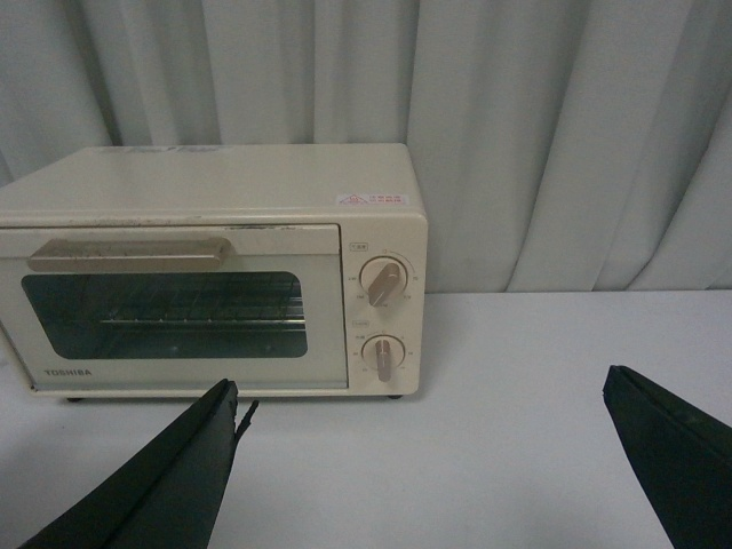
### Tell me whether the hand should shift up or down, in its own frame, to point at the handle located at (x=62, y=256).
down

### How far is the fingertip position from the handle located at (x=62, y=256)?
301 millimetres

